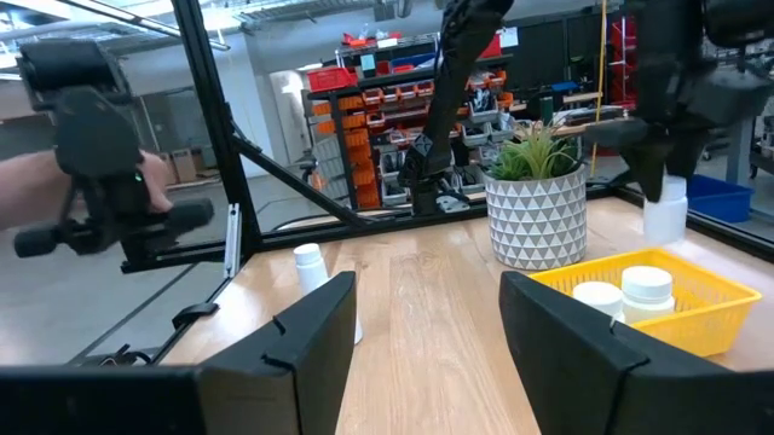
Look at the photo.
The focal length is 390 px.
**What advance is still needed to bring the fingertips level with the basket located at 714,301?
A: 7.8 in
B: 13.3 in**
A

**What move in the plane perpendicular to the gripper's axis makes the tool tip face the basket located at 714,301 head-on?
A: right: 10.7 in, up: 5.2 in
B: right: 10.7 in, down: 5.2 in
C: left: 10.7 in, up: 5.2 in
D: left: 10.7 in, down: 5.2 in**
B

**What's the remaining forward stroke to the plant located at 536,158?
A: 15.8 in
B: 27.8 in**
A

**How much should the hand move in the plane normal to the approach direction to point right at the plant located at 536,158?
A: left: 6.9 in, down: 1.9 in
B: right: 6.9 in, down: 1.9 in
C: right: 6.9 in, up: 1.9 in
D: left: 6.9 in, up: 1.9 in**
B

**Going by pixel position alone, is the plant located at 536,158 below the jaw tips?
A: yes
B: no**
B

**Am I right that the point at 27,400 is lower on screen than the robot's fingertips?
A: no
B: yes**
B

